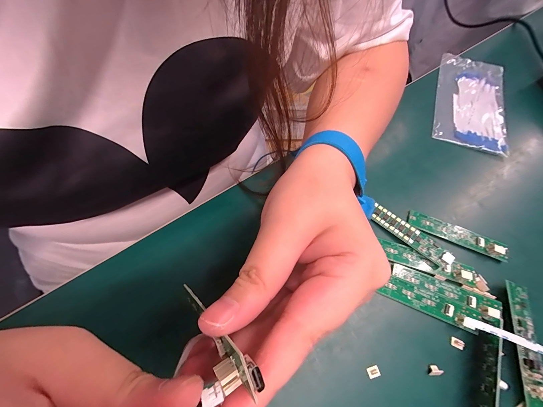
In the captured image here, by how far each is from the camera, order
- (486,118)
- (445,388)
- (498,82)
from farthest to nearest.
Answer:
(498,82) > (486,118) > (445,388)

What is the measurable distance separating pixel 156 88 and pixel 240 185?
0.104 meters

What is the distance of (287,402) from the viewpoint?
15.6cm

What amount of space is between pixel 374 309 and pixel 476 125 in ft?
0.833

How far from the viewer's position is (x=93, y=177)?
0.533ft

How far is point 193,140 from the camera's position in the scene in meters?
0.187

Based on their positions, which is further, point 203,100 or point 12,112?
point 203,100

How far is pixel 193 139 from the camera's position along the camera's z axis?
186 mm

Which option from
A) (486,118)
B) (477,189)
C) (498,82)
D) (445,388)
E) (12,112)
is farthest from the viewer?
(498,82)

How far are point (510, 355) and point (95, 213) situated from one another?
0.335 m

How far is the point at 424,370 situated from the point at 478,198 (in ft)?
0.557

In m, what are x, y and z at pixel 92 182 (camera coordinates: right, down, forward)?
(-0.125, -0.015, 0.165)

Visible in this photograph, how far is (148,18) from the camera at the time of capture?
0.445ft

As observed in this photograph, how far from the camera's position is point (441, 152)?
0.263 m

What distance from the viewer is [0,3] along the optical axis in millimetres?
107

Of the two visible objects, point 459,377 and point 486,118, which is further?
point 486,118

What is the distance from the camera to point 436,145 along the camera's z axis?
0.890 ft

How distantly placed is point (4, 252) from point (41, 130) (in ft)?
2.280

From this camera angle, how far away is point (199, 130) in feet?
0.596

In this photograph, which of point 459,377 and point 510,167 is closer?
point 459,377

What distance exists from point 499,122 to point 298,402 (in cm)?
36.1

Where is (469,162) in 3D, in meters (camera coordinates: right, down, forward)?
(0.211, -0.043, 0.253)

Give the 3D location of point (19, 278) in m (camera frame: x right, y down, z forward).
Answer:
(-0.611, 0.182, 0.575)
